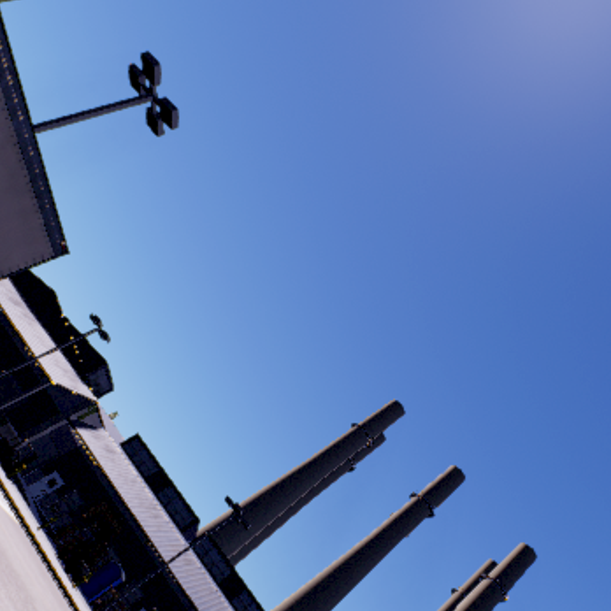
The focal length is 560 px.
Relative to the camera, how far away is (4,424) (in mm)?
39881

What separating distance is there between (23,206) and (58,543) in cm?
4319

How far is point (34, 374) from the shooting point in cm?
4804

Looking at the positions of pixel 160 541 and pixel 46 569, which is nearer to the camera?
pixel 46 569

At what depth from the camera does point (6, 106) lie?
697 cm

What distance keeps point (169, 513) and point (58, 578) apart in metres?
25.1

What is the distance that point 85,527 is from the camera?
153ft

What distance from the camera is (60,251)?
891 centimetres

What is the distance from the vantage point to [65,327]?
51266 millimetres

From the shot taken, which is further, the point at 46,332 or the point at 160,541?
the point at 46,332

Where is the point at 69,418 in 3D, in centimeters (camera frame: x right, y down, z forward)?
(-1925, 957, 4617)

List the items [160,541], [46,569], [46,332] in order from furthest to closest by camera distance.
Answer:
[46,332] > [160,541] > [46,569]

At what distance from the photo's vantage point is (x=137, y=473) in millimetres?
51751

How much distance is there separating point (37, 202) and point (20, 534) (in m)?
22.6

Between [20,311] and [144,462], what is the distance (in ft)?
58.6

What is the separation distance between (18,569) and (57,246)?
569 inches

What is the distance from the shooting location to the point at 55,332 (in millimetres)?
50784

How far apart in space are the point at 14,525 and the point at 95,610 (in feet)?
57.6

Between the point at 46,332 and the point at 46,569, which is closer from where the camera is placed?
the point at 46,569

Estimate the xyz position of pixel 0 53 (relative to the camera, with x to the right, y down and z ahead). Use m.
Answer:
(-3.28, -2.66, 6.56)

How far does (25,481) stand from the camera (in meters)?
48.3

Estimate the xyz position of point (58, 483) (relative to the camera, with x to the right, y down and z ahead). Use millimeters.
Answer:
(-21466, 15847, 48709)

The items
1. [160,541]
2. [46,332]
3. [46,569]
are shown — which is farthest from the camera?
[46,332]
